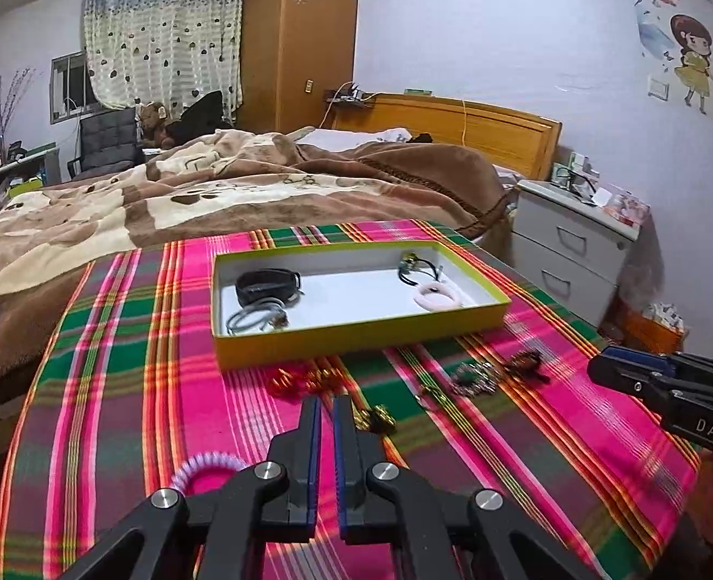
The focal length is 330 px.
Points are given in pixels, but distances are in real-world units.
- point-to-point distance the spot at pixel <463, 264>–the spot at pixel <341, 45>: 219.3 centimetres.
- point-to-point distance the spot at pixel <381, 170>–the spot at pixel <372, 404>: 101.6 centimetres.
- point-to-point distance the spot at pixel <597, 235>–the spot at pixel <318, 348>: 89.8 centimetres.
